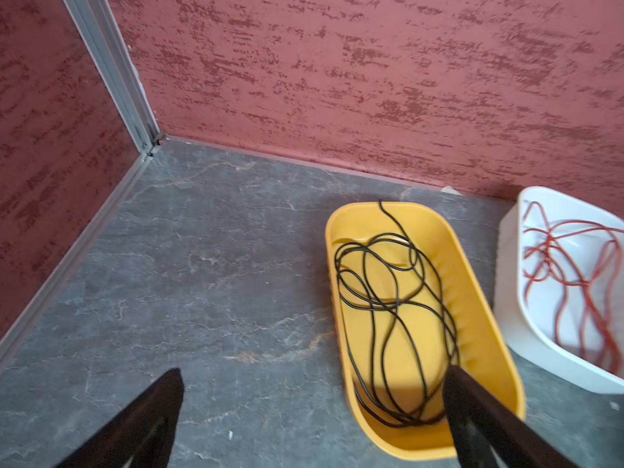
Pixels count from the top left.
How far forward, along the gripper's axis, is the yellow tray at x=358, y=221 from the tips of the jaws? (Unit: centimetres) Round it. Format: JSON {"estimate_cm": 27}
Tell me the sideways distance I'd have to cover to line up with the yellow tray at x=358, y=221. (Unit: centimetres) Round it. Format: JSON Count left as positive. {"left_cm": -7}
